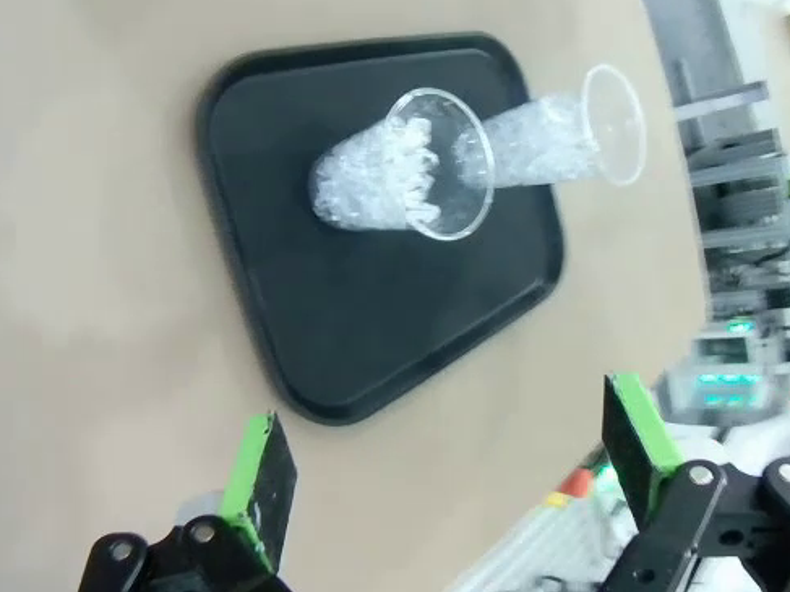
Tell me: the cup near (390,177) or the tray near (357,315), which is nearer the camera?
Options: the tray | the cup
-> the cup
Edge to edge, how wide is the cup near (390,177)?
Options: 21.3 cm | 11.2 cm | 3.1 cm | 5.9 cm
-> 11.2 cm
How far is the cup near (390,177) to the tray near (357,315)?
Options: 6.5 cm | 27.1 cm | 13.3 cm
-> 13.3 cm
